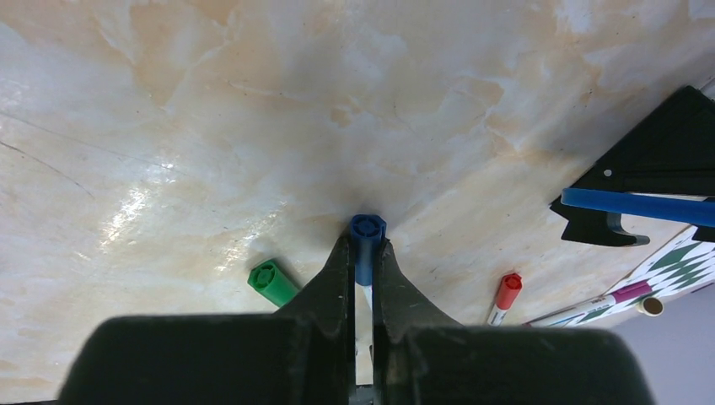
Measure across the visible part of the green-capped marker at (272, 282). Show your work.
True size ≈ 1.1 cm
Opposite edges: (261, 294), (282, 273)
Apparent size = sqrt((282 - 261)^2 + (294 - 273)^2) = 30 px
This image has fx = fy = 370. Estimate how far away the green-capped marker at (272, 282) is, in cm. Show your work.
Depth = focal length * true size / apparent size = 370 * 1.1 / 30 = 13.6 cm
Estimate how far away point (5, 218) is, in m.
0.092
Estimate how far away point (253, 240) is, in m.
0.130
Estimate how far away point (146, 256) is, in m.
0.120
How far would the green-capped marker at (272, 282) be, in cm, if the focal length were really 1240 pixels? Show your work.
Depth = focal length * true size / apparent size = 1240 * 1.1 / 30 = 45.5 cm
